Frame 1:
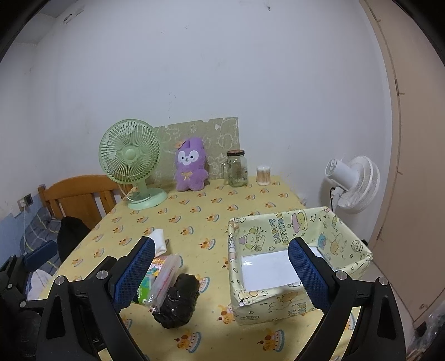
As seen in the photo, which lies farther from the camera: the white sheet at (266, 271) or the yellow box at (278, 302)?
the white sheet
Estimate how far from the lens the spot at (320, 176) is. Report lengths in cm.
79.9 cm
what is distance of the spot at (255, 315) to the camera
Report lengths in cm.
16.7 cm
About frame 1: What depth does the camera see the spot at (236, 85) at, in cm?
64.1 cm
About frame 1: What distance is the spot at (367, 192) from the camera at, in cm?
51.4 cm
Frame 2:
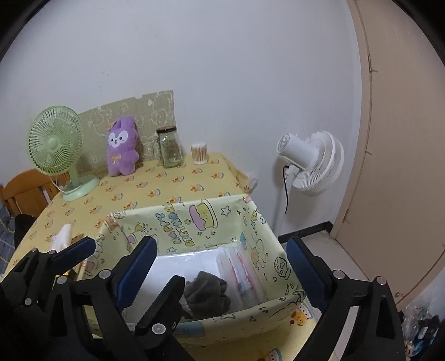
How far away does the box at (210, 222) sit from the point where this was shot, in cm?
22.6 cm
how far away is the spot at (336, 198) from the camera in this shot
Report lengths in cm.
103.4 cm
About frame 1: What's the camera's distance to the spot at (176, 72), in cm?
60.9 cm
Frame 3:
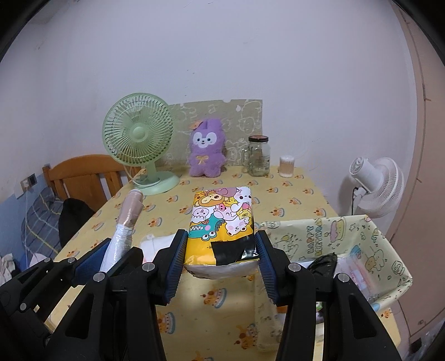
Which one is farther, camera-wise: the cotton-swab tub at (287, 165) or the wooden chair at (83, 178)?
the wooden chair
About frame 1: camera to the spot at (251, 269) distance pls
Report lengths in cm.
28.4 cm
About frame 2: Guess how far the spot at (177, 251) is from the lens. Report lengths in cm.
23.8 cm
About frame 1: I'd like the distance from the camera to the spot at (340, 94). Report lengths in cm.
62.4 cm
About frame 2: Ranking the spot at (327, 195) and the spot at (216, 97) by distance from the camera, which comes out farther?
the spot at (327, 195)
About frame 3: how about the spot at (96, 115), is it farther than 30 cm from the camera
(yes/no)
yes
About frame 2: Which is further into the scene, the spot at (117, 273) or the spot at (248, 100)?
the spot at (248, 100)
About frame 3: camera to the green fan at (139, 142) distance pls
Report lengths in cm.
41.3 cm
